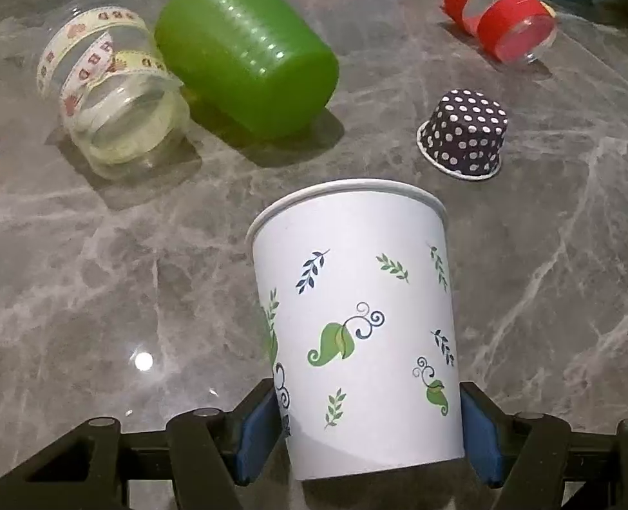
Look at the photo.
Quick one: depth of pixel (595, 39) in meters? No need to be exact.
0.39
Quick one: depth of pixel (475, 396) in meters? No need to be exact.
0.12
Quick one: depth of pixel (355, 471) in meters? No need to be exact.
0.11
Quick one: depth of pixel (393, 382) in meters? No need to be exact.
0.12
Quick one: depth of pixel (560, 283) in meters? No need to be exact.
0.21
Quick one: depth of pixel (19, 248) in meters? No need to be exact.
0.19
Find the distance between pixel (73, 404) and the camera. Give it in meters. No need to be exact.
0.16
